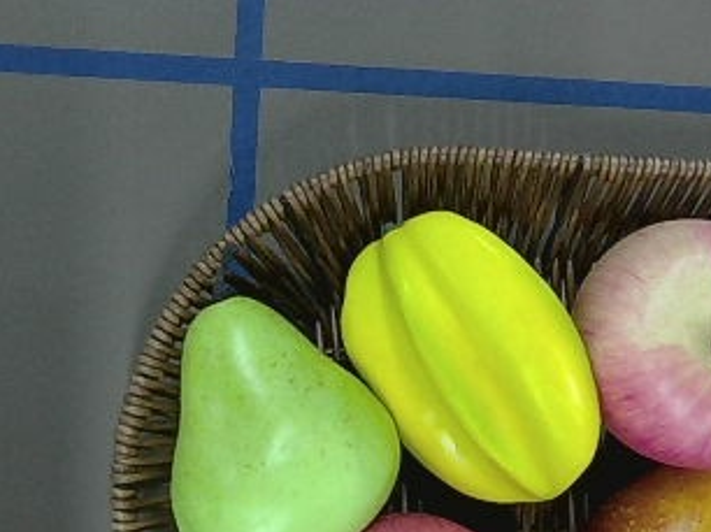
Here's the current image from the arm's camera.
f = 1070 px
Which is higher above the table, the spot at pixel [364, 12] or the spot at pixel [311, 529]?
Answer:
spot at pixel [311, 529]
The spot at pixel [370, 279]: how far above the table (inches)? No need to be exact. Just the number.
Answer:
2
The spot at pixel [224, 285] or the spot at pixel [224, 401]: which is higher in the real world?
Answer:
spot at pixel [224, 401]
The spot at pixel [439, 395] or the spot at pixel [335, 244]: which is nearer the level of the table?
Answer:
spot at pixel [335, 244]
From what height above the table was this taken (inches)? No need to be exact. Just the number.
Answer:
16
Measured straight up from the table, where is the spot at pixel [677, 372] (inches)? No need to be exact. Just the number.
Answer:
3
